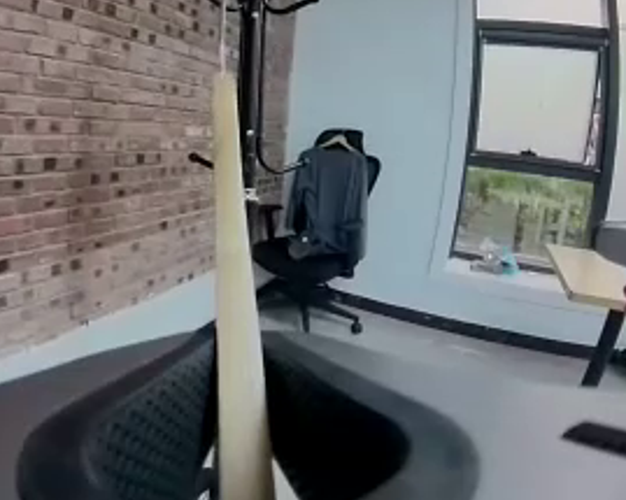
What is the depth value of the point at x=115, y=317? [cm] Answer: 126.3
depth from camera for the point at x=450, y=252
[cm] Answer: 226.7
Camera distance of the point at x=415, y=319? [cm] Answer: 236.9
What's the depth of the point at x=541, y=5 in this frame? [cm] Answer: 187.4
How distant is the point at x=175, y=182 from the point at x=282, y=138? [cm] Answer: 110.6
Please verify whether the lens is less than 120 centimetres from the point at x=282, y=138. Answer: no
